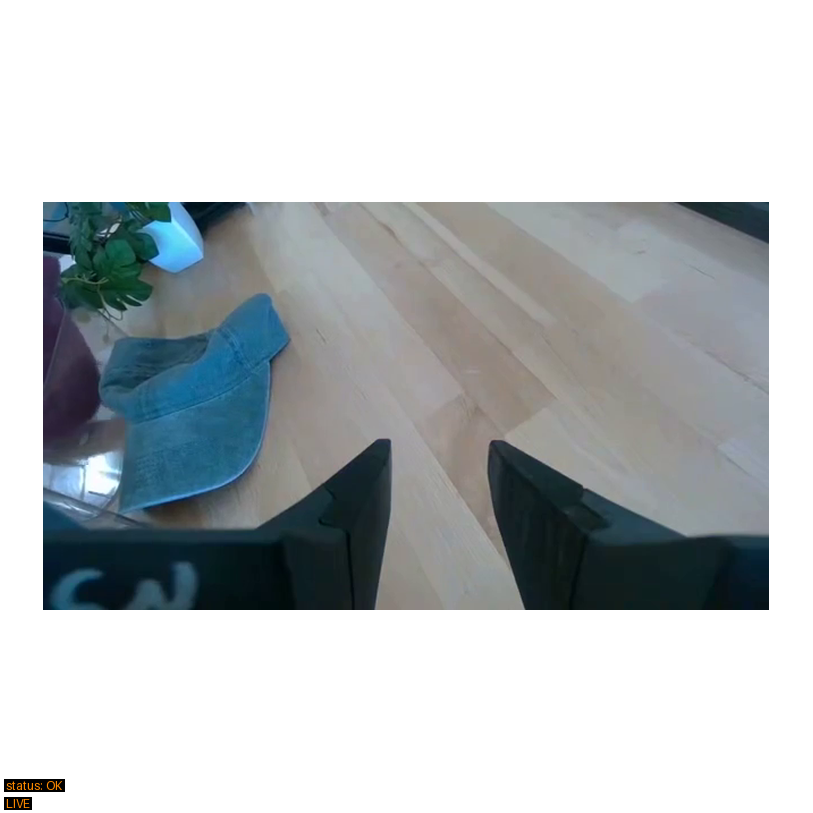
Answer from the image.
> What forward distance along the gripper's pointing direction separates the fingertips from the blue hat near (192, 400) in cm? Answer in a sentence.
The blue hat near (192, 400) lies ahead of the gripper tips, along the gripper axis, by 20.1 centimeters.
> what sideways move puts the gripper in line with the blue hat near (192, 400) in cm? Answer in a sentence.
Centering the tool tip on the blue hat near (192, 400) calls for a sideways translation of 19.2 centimeters to the left.
